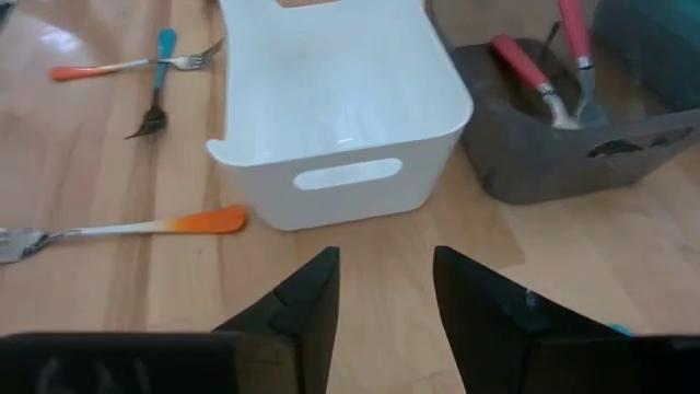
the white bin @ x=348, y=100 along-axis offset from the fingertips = 21.4 centimeters
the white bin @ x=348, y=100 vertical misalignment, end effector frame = 2.8 centimeters up
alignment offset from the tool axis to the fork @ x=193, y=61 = 16.4 centimeters left, 5.9 centimeters up
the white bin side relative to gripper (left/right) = left
